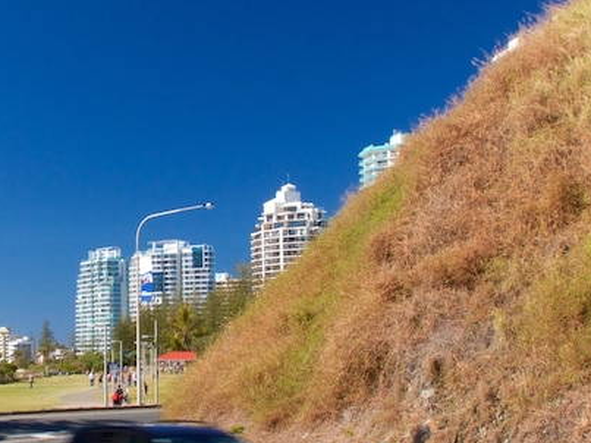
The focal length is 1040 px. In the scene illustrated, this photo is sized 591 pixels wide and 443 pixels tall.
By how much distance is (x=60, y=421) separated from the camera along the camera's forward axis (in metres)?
42.4

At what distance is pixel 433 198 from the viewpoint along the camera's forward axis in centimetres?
2470

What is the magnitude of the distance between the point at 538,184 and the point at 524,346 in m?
4.79

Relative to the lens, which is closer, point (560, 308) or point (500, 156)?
point (560, 308)

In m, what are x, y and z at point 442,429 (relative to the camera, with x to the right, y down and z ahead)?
(2.57, 3.69, 18.81)

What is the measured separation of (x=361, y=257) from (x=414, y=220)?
169 cm

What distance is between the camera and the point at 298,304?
26.6 metres

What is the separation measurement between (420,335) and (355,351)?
4.58ft

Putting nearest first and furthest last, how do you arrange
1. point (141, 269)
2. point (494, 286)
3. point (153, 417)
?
point (494, 286), point (153, 417), point (141, 269)

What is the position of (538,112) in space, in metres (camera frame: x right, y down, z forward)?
(5.54, -2.50, 24.88)

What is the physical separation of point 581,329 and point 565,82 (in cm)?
870

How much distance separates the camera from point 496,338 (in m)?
20.0

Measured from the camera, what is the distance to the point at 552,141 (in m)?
23.6

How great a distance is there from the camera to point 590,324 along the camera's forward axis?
60.5ft

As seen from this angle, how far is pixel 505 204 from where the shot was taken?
2289cm

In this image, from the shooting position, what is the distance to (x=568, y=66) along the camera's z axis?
2593 centimetres

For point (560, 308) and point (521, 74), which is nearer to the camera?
point (560, 308)

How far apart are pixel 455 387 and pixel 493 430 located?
150cm

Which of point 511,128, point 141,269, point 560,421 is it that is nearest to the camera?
point 560,421

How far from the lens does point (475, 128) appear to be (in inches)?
1012

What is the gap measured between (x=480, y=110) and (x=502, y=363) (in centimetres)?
879

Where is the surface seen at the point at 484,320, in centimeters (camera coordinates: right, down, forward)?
(361, 192, 2061)
